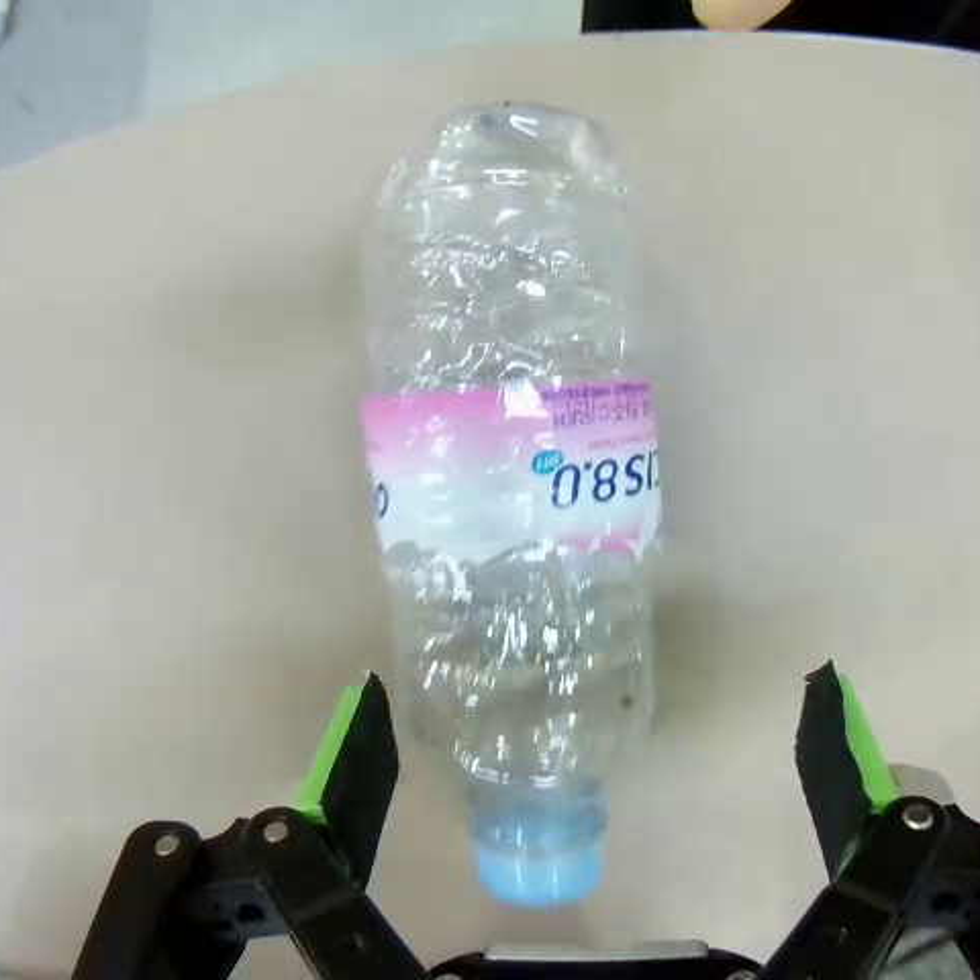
Judging from the image, the pinkish label is about 54 millimeters long.
The estimated width of the bottle is 53 millimeters.
The pinkish label has a width of 28 millimeters.
